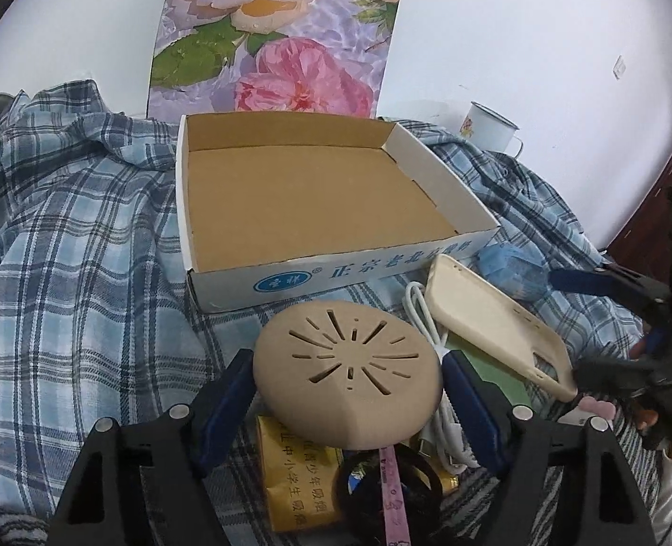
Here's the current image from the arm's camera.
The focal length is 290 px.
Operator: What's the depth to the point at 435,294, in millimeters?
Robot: 169 millimeters
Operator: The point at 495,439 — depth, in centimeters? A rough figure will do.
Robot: 6 centimeters
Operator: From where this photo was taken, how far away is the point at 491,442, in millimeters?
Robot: 63 millimeters
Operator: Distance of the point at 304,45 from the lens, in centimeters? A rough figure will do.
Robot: 27 centimeters
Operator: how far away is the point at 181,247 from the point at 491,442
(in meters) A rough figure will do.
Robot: 0.14 meters
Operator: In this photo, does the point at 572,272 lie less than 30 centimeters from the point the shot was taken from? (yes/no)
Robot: yes
